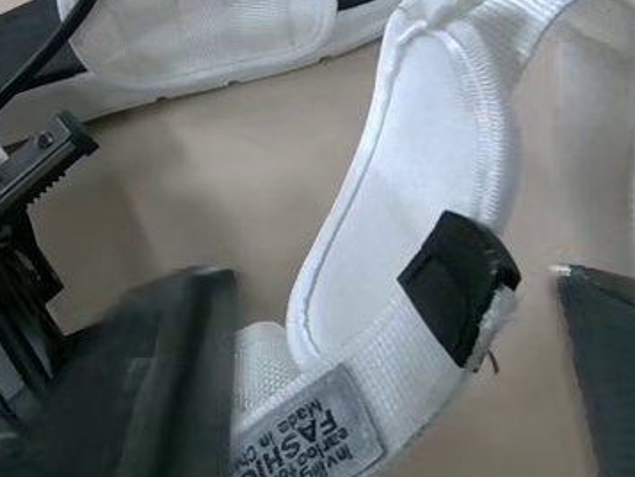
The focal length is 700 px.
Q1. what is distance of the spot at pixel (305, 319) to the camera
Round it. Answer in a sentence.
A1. The spot at pixel (305, 319) has a depth from the camera of 0.15 metres.

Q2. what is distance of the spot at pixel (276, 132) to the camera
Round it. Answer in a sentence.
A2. The spot at pixel (276, 132) has a depth from the camera of 0.26 metres.

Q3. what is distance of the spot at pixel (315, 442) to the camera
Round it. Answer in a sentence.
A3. The spot at pixel (315, 442) has a depth from the camera of 0.12 metres.

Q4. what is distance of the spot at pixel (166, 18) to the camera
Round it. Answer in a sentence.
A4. The spot at pixel (166, 18) has a depth from the camera of 0.26 metres.

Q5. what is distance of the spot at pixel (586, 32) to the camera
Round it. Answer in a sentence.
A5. The spot at pixel (586, 32) has a depth from the camera of 0.12 metres.

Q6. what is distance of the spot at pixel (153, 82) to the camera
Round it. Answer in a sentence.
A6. The spot at pixel (153, 82) has a depth from the camera of 0.29 metres.

